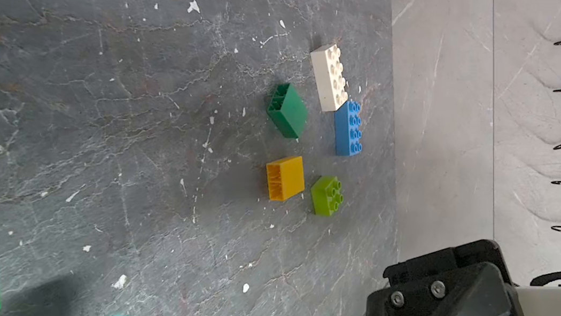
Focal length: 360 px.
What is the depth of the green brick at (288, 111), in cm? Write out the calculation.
Actual size ≈ 4.4 cm
Endpoints: (275, 92), (302, 132)
Size in pixels = √((302 − 275)² + (132 − 92)²) = 48 px
Distance = focal length × actual size / size in pixels = 360 × 4.4 / 48 = 33.0 cm
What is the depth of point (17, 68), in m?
0.16
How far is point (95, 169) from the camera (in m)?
0.18
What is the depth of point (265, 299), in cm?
31.9
